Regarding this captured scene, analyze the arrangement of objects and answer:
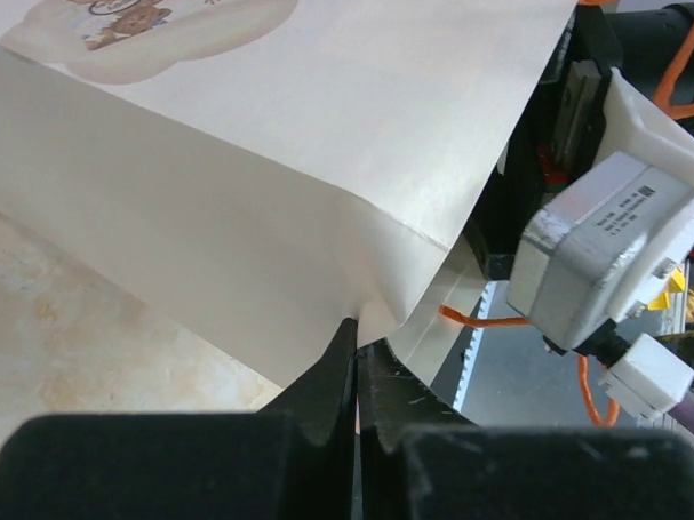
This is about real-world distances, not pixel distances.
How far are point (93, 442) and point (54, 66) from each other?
0.512 feet

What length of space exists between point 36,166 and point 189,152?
0.334ft

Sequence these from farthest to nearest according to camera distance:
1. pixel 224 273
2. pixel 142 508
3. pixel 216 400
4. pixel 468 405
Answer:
pixel 468 405, pixel 216 400, pixel 224 273, pixel 142 508

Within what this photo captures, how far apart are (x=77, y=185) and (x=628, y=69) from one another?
0.200 m

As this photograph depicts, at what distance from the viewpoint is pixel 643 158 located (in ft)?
0.425

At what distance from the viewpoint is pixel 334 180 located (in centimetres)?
10.8

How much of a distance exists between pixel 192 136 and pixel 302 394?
7.6cm

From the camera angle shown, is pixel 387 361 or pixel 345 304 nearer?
pixel 387 361

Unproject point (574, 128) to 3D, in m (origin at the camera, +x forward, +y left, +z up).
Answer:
(0.159, -0.074, 0.043)

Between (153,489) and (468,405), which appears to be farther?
(468,405)

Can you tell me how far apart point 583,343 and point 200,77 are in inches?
5.16

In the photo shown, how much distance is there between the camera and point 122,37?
0.162m

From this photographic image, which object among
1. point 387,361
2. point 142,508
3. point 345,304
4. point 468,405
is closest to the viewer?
point 142,508

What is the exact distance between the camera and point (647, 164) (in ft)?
0.416

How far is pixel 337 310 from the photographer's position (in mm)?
135

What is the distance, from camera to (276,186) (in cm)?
11.9

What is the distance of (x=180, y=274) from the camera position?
0.178 m

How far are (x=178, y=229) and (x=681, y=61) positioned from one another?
0.175m

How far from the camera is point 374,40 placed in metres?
0.131

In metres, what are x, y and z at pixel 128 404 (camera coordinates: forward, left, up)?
(0.300, 0.132, -0.087)

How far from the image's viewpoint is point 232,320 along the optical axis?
17.6 cm

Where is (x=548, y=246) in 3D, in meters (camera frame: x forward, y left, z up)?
(0.120, -0.050, 0.003)

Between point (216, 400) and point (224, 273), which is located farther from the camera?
point (216, 400)
